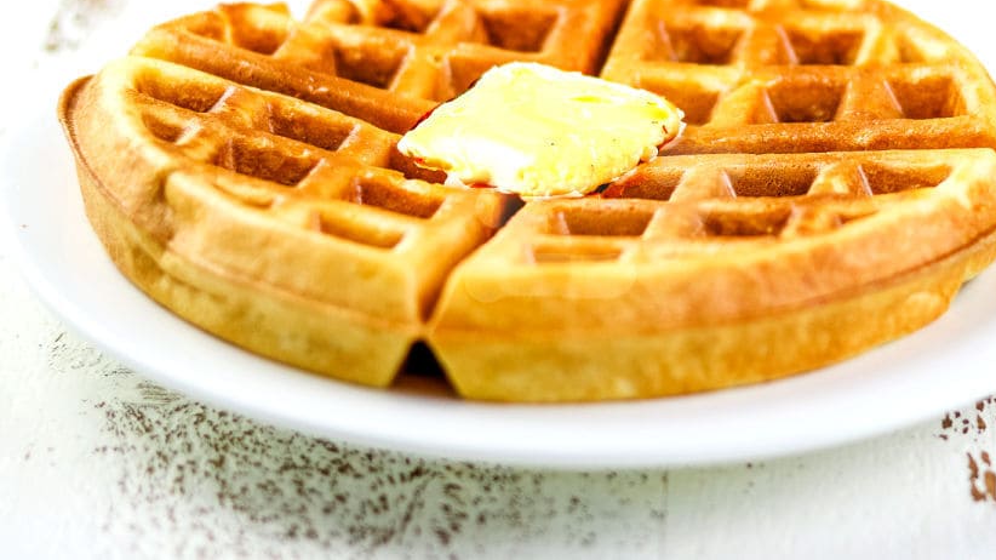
(1) Let me check the distance from the butter pat near [541, 132] to the golden brown waffle near [584, 281].
Solution: 4.7 centimeters
(2) What is the depth value of the golden brown waffle near [584, 281]?
Solution: 37.2 centimeters
(3) What is the true 3D distance from pixel [517, 181] to pixel [38, 161]?
Solution: 8.6 centimeters
(4) Distance of pixel [292, 76] relative to pixel [629, 158]?
Solution: 6.7 centimeters
(5) What's the depth of the butter pat in this frame?
Solution: 41.3 centimeters
(6) what is distance of pixel [38, 161] to the camera
Solution: 42.0 centimeters
